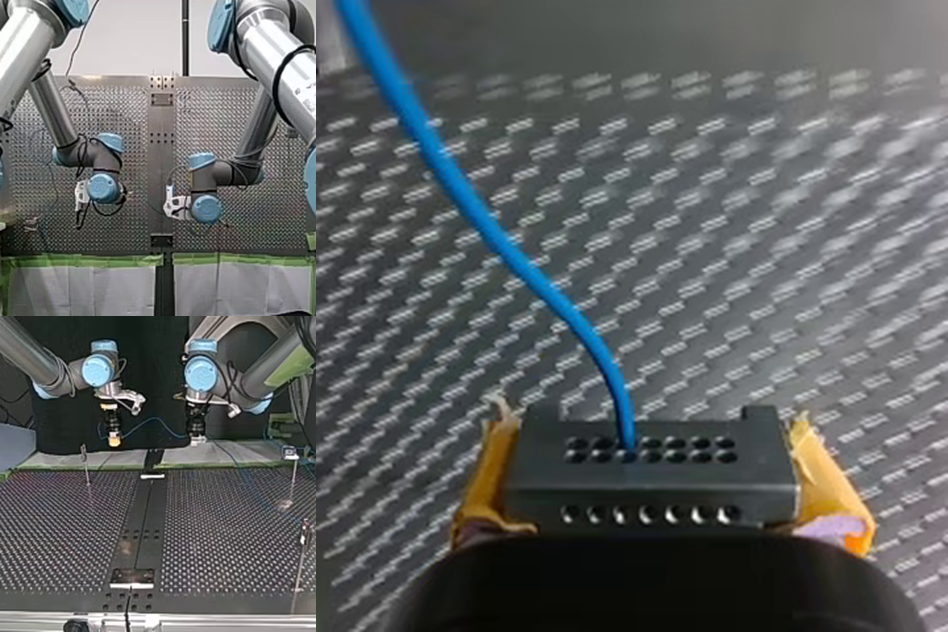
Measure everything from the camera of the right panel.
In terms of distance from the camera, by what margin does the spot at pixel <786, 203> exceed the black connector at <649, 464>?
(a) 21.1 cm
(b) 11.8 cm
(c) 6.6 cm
(a)
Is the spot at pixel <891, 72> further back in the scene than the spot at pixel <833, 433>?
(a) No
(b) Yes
(a)
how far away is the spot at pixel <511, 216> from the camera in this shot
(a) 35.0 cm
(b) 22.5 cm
(a)
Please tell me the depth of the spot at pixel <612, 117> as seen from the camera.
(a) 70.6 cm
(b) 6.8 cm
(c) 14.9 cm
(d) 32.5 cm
(d)
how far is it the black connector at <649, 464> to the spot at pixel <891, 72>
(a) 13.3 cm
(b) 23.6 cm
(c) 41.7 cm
(b)
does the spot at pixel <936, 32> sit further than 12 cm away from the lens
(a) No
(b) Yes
(b)
